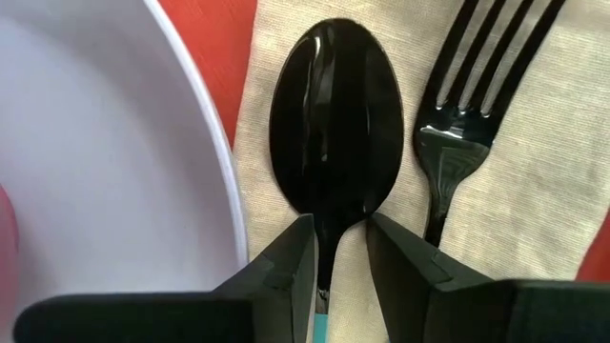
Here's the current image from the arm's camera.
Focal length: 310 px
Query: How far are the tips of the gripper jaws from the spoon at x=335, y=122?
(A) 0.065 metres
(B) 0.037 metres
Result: B
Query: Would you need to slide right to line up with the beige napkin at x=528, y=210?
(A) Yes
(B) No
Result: A
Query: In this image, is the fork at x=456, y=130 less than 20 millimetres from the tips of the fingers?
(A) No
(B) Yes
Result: A
